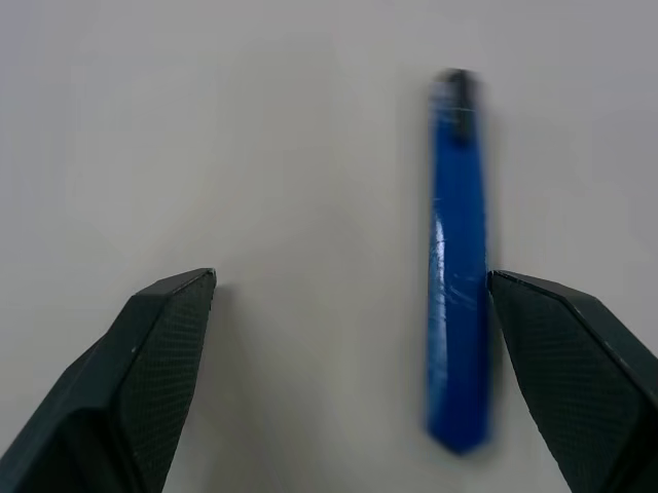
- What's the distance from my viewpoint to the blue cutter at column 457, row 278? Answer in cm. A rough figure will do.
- Close to 10 cm.
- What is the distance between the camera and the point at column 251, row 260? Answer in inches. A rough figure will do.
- 4 in, roughly.
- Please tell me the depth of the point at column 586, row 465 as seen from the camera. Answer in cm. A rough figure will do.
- Estimated at 7 cm.
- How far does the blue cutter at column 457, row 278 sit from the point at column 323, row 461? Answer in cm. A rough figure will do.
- Straight line: 5 cm.
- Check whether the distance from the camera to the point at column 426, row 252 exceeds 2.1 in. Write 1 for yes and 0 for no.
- 1
